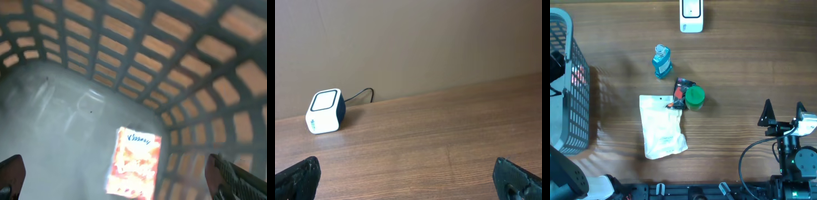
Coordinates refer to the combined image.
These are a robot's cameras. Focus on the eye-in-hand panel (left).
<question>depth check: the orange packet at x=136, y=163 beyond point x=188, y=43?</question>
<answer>yes</answer>
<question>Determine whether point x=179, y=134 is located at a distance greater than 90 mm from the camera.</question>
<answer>yes</answer>
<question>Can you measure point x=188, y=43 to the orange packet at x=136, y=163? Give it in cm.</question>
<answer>13.5 cm</answer>
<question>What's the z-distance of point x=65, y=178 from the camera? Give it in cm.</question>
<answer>20.5 cm</answer>
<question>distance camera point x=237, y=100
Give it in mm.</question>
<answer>147 mm</answer>
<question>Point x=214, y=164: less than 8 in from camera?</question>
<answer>yes</answer>
